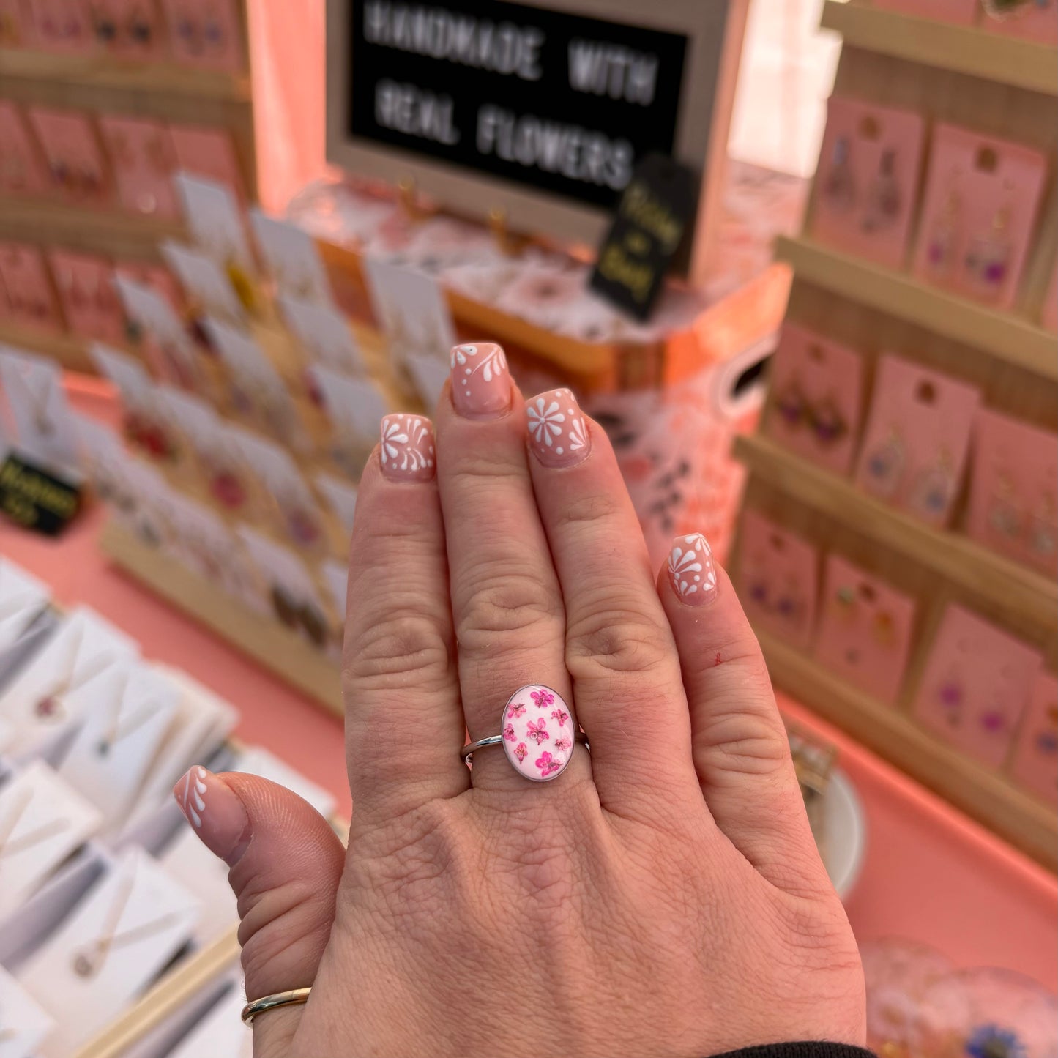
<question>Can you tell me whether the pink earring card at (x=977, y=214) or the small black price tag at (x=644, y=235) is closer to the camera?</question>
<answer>The pink earring card, I think.</answer>
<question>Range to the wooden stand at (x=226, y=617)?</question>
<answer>108.2 cm or so.</answer>
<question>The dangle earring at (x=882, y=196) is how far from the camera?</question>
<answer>Maybe 83.0 cm.</answer>
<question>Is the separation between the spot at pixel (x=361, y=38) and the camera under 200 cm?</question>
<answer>yep</answer>
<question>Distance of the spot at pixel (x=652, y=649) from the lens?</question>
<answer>Depth: 62.5 cm.</answer>
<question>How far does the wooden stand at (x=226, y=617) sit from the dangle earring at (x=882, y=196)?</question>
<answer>I'd say 53.1 cm.</answer>
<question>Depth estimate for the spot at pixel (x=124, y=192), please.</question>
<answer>Roughly 124.1 cm.</answer>
